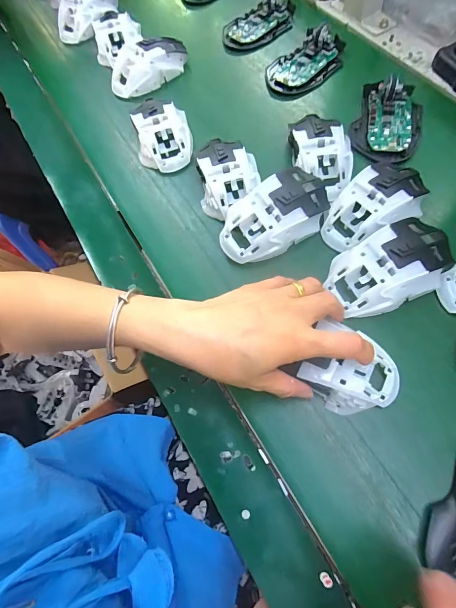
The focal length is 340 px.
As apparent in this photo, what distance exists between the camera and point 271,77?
0.444m

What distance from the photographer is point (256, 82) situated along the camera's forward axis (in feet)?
1.466

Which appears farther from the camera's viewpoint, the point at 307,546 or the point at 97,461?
the point at 97,461

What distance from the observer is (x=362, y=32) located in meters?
0.460

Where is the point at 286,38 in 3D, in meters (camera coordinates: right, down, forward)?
(0.083, -0.375, 0.479)

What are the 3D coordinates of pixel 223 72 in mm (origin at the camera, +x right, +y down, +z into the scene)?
(-6, -320, 468)

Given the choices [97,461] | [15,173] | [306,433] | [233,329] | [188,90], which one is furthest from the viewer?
[15,173]

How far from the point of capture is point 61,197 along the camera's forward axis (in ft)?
1.353

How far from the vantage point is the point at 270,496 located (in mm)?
262

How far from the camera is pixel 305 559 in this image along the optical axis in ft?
0.810

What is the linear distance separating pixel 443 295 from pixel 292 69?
34.2 cm

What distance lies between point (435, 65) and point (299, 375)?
0.422m

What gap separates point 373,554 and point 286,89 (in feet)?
1.617

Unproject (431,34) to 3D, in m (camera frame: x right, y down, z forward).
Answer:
(0.257, -0.341, 0.428)

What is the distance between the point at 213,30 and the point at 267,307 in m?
0.482

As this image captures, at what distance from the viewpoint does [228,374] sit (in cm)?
23.5

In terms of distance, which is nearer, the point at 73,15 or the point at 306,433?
the point at 306,433

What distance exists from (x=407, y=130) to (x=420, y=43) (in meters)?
0.159

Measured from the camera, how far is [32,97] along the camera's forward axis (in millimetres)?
490

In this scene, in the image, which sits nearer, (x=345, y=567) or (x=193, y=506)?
(x=345, y=567)

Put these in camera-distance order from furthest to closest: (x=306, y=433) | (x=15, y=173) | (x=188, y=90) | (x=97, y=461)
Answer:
1. (x=15, y=173)
2. (x=188, y=90)
3. (x=97, y=461)
4. (x=306, y=433)

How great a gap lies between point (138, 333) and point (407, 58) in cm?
48.3

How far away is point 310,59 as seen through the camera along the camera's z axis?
1.436 feet
